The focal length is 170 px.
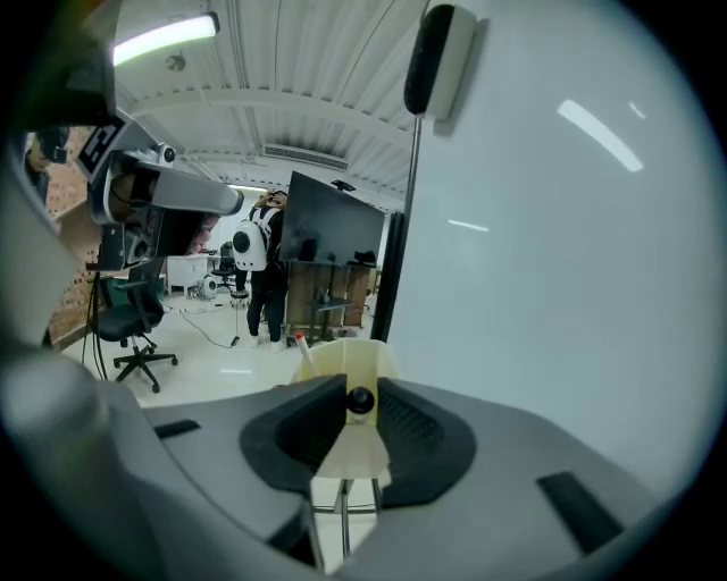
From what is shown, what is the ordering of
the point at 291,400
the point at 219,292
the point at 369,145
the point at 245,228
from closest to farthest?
the point at 291,400
the point at 245,228
the point at 369,145
the point at 219,292

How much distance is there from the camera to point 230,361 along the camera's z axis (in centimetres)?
146.8

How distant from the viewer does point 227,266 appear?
3.662m

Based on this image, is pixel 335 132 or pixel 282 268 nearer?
pixel 282 268

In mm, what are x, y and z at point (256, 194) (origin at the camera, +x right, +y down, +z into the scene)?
(-2631, -2364, 3594)

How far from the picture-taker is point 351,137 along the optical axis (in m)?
2.175

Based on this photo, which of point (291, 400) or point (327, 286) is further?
point (327, 286)

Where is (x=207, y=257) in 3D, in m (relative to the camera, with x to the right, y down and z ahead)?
(-3.837, -0.794, 3.401)

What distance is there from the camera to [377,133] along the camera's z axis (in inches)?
69.66

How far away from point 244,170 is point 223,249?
205.6cm

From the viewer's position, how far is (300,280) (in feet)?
6.184

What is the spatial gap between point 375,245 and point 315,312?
3.580 feet

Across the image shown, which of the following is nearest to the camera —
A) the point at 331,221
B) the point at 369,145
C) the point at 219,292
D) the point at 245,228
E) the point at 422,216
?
the point at 422,216

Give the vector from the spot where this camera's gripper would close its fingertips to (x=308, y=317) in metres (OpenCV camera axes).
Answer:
(-0.664, 0.308, 2.005)

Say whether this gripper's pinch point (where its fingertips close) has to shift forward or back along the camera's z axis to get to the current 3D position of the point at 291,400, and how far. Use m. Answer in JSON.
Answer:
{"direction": "back", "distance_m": 0.044}

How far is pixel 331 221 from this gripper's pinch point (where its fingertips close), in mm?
1597

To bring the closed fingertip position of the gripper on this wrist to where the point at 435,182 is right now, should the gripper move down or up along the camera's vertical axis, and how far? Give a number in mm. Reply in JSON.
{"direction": "up", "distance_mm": 150}

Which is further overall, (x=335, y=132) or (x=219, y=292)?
(x=219, y=292)

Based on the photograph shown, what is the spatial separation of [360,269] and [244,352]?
1.720 m

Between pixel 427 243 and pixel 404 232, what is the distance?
41mm

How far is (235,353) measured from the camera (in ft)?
5.267

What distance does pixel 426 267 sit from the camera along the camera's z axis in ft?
0.501

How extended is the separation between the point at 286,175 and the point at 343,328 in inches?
131.23

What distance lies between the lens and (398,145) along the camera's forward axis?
76.39 inches

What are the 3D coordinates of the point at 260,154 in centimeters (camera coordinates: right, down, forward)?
(-174.6, -233.1, 227.8)

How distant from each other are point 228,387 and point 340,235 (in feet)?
5.803

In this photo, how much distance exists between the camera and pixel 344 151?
2580 millimetres
